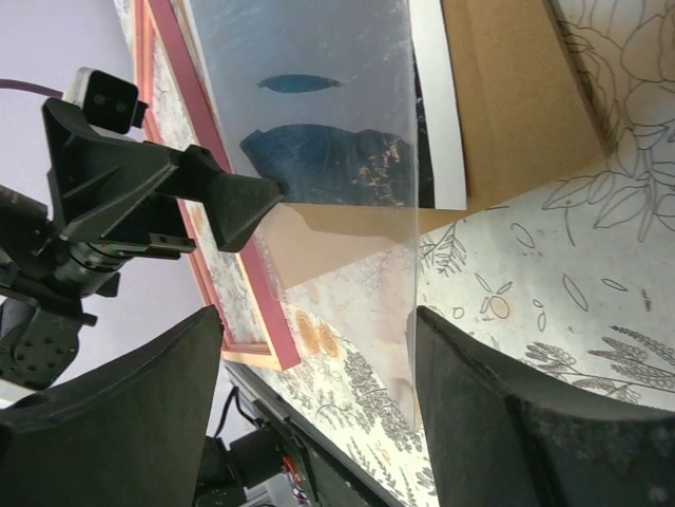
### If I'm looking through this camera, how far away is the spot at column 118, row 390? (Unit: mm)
Approx. 76 mm.

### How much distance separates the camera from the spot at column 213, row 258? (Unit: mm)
Approx. 652 mm.

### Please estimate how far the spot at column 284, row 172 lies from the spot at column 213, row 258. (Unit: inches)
Approx. 14.9 in.

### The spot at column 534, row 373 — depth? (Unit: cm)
Approx. 9.0 cm.

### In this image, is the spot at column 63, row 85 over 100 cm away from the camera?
No.

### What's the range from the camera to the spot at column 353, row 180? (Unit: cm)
Approx. 23.3 cm.

